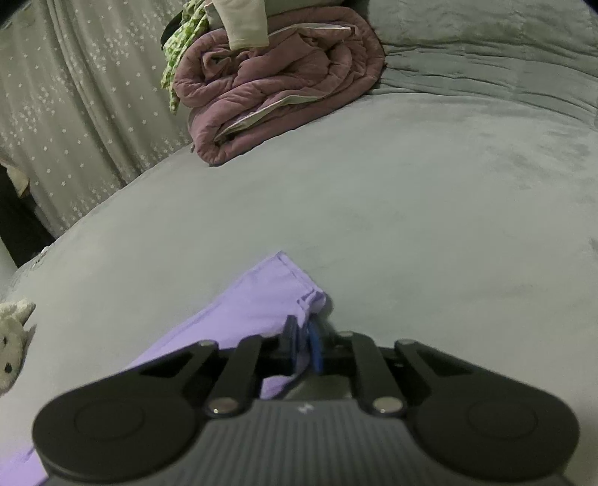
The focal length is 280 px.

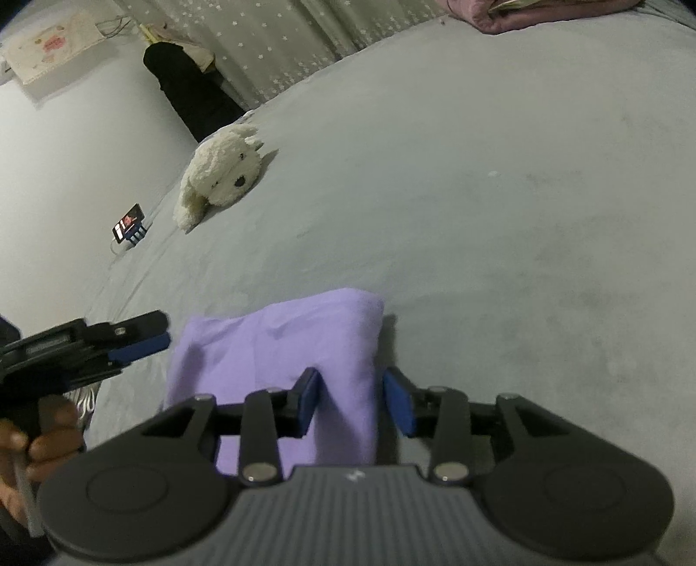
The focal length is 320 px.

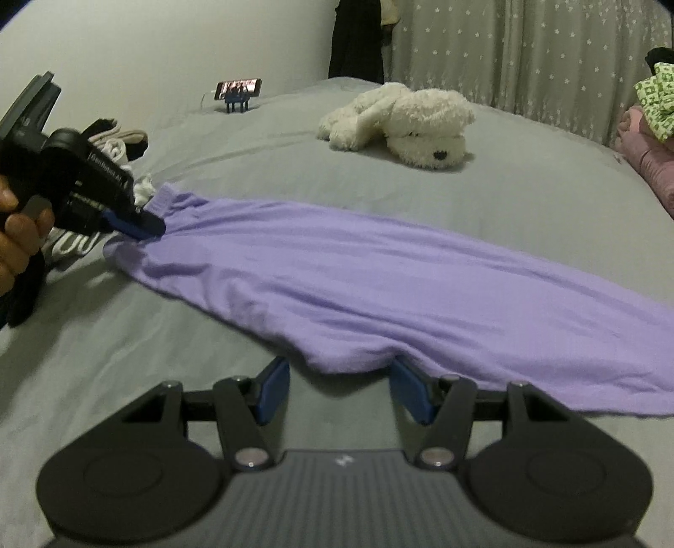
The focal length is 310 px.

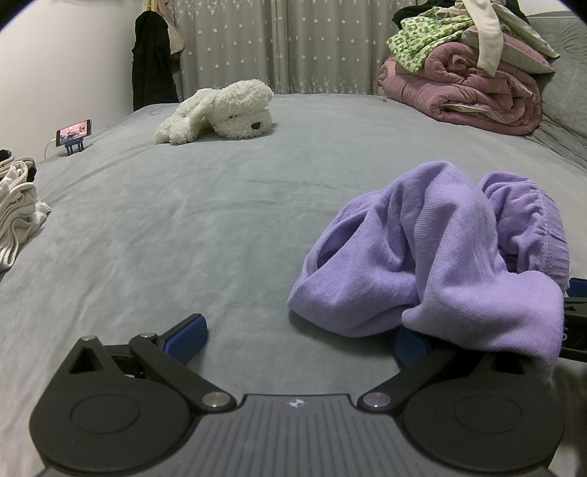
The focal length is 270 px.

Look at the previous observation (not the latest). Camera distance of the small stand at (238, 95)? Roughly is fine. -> 88 cm.
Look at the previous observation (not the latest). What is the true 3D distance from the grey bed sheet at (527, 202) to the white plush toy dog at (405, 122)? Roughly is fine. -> 20 cm.
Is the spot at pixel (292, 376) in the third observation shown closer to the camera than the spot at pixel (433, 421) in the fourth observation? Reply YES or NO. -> NO.
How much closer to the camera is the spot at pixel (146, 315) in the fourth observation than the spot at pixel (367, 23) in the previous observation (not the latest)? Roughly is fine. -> 160 cm.
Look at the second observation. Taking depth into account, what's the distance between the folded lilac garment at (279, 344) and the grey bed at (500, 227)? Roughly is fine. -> 16 cm.
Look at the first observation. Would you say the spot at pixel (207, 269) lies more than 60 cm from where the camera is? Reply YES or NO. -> NO.
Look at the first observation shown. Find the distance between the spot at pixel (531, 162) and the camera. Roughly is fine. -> 19 cm.
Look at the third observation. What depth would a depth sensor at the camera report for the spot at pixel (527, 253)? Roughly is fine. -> 25 cm.
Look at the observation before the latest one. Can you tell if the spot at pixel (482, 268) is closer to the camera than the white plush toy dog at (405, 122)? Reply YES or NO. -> YES.
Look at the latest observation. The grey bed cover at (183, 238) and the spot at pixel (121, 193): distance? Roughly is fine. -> 19 cm.
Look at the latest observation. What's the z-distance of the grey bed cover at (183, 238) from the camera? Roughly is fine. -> 22 cm.
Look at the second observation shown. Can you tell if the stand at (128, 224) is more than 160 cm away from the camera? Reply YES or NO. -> NO.
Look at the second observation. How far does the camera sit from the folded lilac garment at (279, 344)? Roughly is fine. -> 18 cm.
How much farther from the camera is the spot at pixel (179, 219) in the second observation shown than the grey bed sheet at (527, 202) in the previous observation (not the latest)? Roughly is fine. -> 22 cm.
